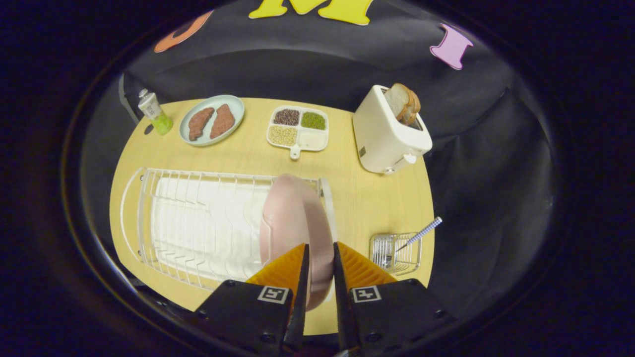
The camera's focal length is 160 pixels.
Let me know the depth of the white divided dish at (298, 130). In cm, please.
Around 42.7 cm

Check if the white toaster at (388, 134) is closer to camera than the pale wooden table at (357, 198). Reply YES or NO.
YES

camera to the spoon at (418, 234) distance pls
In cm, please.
Around 25.7 cm

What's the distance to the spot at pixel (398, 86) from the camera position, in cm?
Around 28.5 cm

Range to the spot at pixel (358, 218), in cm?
Around 38.3 cm

